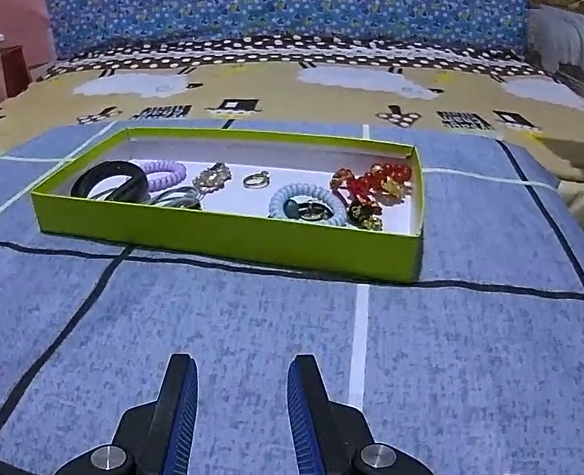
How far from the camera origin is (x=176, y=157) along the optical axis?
427 millimetres

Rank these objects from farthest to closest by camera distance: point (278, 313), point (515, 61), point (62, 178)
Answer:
point (515, 61), point (62, 178), point (278, 313)

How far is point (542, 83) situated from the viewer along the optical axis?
1.115m

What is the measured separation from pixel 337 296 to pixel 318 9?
4.427 ft

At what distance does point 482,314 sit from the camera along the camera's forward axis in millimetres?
243

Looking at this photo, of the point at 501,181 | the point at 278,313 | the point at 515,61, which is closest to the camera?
the point at 278,313

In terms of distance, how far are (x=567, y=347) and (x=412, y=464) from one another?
196mm

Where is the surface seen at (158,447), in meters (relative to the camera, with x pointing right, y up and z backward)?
(-0.024, -0.039, -0.077)

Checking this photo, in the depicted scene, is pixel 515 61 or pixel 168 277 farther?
pixel 515 61

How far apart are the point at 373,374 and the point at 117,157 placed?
0.325 m

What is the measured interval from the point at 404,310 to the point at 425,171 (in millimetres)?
196

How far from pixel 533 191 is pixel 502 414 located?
0.261m

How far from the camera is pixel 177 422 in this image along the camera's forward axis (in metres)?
0.088

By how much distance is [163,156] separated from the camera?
429 millimetres

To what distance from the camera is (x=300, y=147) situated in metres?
0.400

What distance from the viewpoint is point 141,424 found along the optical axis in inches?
3.39

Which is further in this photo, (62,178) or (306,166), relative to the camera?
(306,166)

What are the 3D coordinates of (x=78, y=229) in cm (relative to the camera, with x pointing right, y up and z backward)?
(-15.3, 0.7, -30.5)

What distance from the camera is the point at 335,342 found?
228 mm

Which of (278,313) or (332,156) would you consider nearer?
(278,313)

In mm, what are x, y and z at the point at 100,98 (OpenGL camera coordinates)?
(-422, 319, -935)

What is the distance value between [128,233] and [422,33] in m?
1.396

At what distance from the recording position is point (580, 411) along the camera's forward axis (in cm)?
18.1
